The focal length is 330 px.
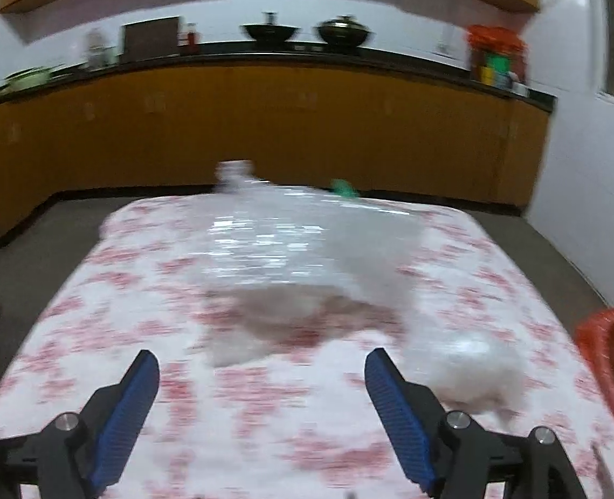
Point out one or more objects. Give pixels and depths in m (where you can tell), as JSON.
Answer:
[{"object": "green scrap", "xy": [342, 187]}, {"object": "big clear bag", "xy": [291, 253]}, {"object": "small clear bag", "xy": [464, 362]}, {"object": "table", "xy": [266, 469], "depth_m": 0.162}]

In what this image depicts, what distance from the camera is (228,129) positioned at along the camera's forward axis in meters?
1.567

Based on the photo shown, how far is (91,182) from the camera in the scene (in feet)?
5.295

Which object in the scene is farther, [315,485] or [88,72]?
[88,72]

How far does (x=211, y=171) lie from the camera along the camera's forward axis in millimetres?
1675

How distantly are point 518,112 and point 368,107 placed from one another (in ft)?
3.158

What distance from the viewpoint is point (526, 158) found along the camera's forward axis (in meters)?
1.710

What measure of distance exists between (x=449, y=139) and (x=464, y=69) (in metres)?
0.799

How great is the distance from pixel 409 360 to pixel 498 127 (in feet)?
6.242

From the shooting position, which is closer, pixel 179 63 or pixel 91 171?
pixel 179 63

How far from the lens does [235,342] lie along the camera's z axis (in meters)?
0.249

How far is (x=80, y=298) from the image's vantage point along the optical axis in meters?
0.270

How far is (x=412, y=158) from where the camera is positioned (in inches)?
67.30

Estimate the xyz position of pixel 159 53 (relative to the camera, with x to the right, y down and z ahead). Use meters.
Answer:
(-0.891, -1.285, 1.704)

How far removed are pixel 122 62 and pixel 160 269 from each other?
2115 mm

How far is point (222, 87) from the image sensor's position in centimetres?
145.0

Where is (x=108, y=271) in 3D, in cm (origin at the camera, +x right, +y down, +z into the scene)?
(-21.3, 2.2, 31.1)

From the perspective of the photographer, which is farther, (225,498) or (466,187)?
(466,187)
